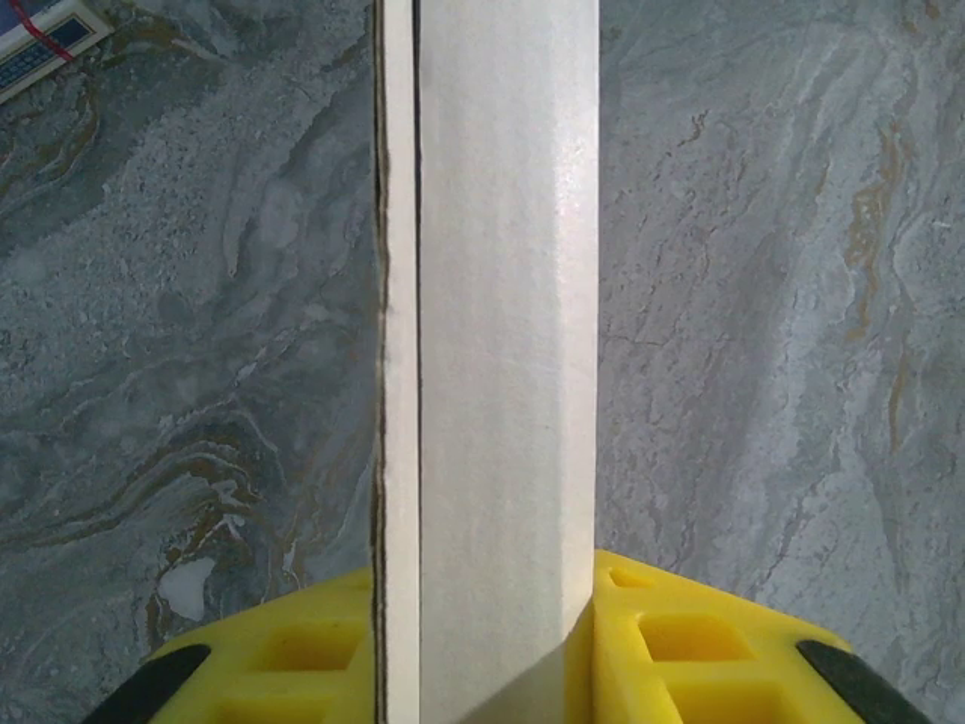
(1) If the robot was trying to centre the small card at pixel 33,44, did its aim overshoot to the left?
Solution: no
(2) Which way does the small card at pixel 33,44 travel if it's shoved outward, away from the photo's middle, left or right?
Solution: left
